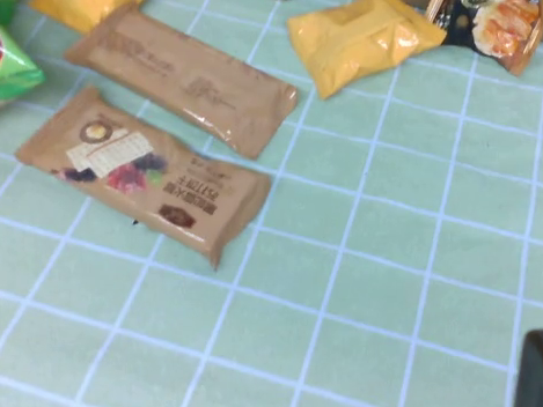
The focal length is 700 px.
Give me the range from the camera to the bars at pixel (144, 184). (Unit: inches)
15.1 in
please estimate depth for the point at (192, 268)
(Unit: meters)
0.375 m
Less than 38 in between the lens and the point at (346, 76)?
yes
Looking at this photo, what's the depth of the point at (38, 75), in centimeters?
38.6 cm
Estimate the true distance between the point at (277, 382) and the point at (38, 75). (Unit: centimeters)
20.7 cm
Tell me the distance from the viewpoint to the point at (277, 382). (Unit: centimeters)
34.1 cm
